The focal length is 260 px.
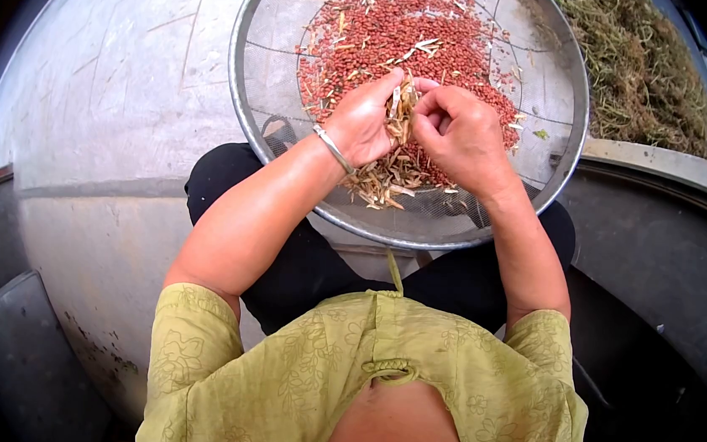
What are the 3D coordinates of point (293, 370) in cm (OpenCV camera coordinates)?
(-4.6, 11.3, 17.0)

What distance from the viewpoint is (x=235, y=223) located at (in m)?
0.22

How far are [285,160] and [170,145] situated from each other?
687 mm

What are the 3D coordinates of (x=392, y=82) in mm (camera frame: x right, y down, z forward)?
(37, -135, 225)

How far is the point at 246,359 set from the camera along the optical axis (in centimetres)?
15.2

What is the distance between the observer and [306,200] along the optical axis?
24.1 centimetres

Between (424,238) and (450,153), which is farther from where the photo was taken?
(424,238)

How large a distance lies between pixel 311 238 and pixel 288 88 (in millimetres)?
221

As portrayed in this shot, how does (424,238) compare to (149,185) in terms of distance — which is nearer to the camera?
(424,238)

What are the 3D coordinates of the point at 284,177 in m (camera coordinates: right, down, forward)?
(-0.061, -0.039, 0.223)

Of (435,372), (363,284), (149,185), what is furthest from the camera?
(149,185)

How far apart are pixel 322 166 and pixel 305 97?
175mm

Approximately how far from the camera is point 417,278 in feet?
1.58

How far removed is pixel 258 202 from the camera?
0.717 ft

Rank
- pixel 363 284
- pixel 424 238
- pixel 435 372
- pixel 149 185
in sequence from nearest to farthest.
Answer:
pixel 435 372
pixel 424 238
pixel 363 284
pixel 149 185

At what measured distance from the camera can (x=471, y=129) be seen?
192mm

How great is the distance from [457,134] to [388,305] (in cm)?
18.2

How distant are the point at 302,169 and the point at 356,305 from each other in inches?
5.49

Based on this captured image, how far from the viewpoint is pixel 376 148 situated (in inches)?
9.91

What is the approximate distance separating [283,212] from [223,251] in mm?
67

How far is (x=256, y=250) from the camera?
23.0 cm

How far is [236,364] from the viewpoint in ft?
0.48
